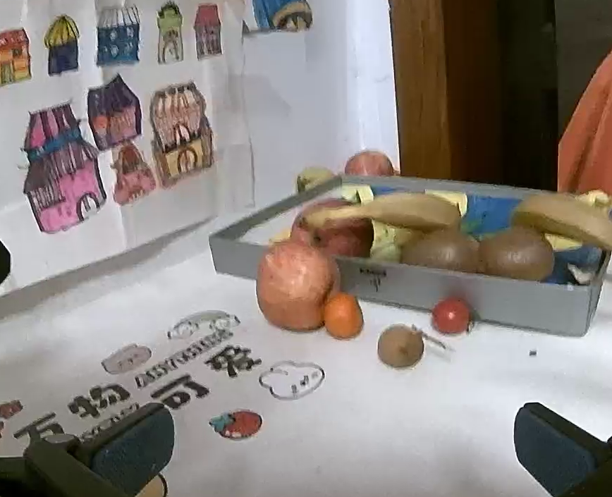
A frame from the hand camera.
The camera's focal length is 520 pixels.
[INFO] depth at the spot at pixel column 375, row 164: 27.6 inches
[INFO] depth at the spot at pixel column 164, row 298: 18.7 inches
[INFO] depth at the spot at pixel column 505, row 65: 31.7 inches
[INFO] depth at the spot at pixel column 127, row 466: 4.0 inches
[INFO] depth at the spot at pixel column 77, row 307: 18.5 inches
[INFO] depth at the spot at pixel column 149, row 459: 4.3 inches
